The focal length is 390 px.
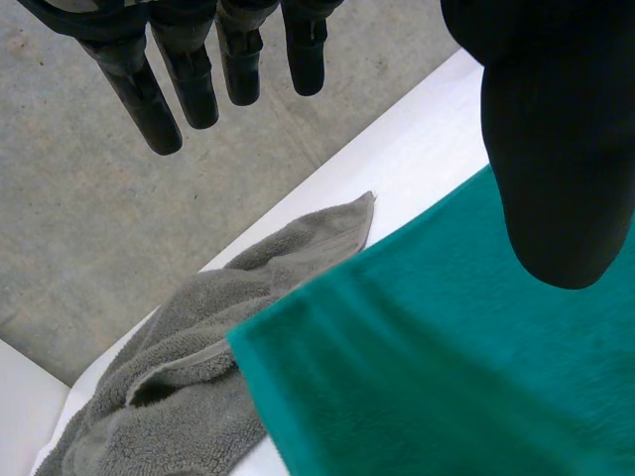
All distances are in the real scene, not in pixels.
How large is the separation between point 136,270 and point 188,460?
46.6 cm

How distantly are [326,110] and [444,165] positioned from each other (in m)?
0.362

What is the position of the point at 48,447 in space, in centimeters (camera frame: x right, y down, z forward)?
(-33.3, 25.5, 47.6)

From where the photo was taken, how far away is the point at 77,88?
0.562 metres

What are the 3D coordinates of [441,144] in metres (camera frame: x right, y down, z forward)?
(0.142, -0.113, 0.452)

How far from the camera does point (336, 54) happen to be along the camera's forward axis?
69.5cm

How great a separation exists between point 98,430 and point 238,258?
0.696 ft

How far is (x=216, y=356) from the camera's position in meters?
0.269

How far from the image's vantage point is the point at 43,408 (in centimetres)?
53.6

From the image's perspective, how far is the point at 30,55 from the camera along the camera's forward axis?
1.751 ft

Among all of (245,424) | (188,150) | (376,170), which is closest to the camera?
(245,424)

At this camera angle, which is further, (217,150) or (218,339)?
(217,150)

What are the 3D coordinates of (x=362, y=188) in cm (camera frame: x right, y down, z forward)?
(5.6, -6.6, 49.3)

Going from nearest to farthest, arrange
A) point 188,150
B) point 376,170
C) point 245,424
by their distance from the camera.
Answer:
point 245,424
point 376,170
point 188,150

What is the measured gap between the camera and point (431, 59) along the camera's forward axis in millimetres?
766

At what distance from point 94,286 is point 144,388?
0.418 meters

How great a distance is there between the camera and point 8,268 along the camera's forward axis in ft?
1.880

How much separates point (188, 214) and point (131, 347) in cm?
29.1

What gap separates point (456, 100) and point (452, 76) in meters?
0.143

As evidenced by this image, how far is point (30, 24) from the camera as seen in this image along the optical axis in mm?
528

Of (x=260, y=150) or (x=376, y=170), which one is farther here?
(x=260, y=150)

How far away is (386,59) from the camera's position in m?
0.731
